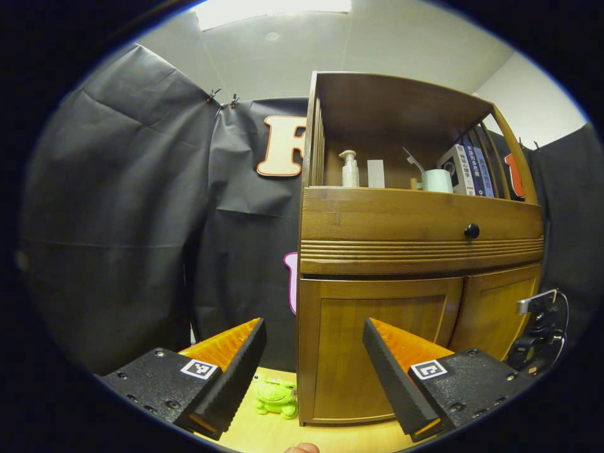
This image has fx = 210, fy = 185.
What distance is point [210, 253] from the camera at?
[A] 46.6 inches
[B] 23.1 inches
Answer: [B] 23.1 inches
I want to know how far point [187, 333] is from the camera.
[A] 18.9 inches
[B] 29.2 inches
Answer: [A] 18.9 inches
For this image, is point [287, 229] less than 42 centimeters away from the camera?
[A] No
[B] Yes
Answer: [A] No
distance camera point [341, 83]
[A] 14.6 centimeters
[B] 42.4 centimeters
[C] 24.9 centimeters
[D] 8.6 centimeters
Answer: [B] 42.4 centimeters
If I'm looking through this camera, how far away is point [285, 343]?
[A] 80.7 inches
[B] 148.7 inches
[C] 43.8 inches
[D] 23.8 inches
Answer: [D] 23.8 inches
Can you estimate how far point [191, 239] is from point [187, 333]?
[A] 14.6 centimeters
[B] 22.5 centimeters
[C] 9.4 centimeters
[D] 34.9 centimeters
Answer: [D] 34.9 centimeters
